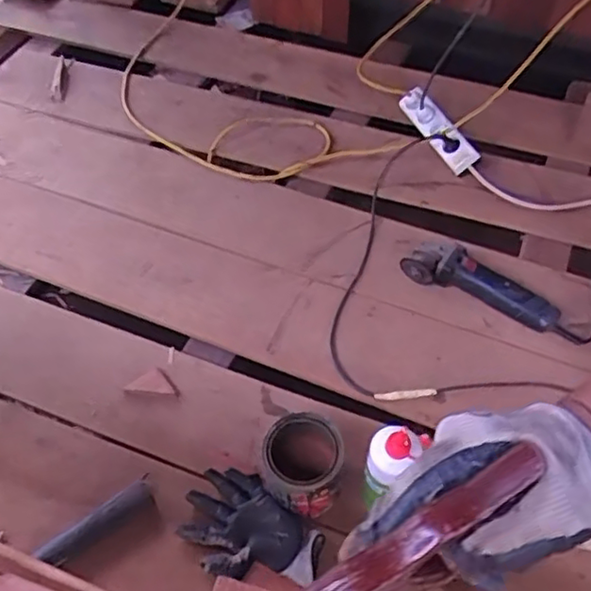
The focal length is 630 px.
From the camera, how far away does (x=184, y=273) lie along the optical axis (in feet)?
3.899

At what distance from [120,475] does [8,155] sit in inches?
28.10

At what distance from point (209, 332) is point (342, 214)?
0.364m

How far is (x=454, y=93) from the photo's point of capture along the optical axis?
4.555 ft

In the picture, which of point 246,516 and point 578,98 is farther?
point 578,98

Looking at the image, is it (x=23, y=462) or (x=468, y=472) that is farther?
(x=23, y=462)

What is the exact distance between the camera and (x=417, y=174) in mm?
1289

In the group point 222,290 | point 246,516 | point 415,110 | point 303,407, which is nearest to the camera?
point 246,516

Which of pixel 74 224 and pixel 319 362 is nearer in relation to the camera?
pixel 319 362

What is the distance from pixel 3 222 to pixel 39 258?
0.102m

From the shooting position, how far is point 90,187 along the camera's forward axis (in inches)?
50.64

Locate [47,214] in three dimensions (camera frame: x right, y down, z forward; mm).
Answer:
(-474, -155, 1222)

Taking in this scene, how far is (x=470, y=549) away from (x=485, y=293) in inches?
33.12

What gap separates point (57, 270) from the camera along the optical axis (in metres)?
1.159

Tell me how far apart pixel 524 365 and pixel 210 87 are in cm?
97.6

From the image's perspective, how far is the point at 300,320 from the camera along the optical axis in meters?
1.123

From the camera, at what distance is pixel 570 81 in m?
1.476

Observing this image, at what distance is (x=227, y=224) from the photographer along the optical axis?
1.233 metres

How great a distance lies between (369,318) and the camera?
1.119 m

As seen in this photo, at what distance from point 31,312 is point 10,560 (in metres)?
0.751

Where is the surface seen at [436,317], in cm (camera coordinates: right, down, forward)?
(25.0, 3.9, 111.2)

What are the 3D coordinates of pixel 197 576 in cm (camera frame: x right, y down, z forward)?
(-13.4, 38.5, 86.7)

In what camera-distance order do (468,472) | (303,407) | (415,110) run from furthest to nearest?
1. (415,110)
2. (303,407)
3. (468,472)
